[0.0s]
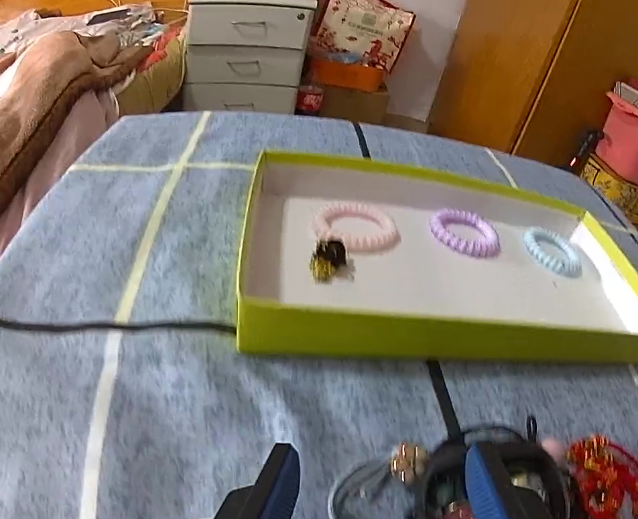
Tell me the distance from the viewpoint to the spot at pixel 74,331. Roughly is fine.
About 18 cm.

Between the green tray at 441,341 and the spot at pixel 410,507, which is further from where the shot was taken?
The green tray at 441,341.

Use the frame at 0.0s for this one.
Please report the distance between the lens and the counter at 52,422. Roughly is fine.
About 14 cm.

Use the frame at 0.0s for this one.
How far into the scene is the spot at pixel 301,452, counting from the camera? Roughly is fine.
About 15 cm.

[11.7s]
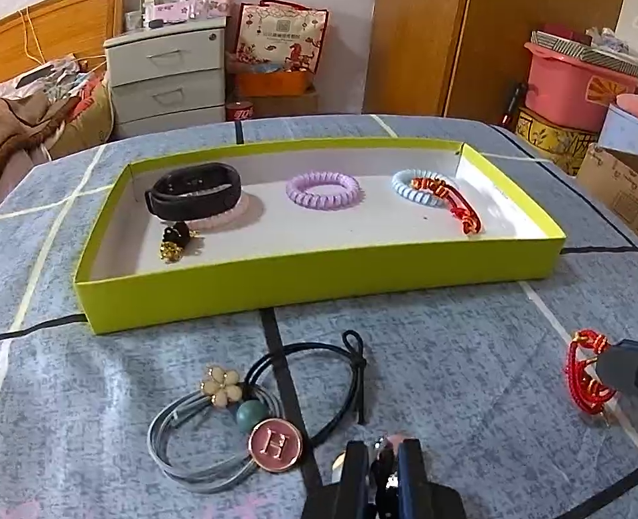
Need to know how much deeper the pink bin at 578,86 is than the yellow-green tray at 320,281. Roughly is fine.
About 66 cm.

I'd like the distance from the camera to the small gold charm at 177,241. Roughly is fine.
About 24 cm.

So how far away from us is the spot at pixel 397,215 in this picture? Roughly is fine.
About 28 cm.

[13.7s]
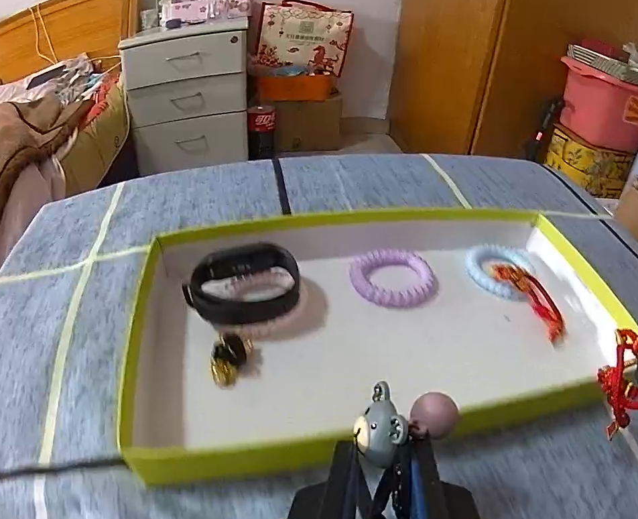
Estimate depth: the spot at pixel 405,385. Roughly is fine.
About 20 cm.

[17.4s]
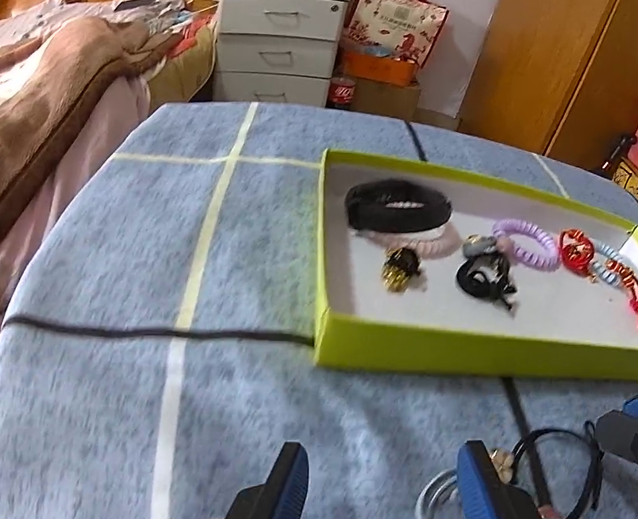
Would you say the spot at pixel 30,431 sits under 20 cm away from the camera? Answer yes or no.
Yes.

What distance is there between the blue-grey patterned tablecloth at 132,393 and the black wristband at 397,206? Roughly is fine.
About 17 cm.

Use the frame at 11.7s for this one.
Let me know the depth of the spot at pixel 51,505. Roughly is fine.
About 12 cm.

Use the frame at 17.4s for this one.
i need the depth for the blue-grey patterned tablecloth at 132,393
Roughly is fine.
About 15 cm.

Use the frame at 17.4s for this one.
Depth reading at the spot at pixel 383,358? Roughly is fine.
About 17 cm.

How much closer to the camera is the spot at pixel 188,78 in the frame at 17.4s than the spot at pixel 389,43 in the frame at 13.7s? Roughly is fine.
54 cm.

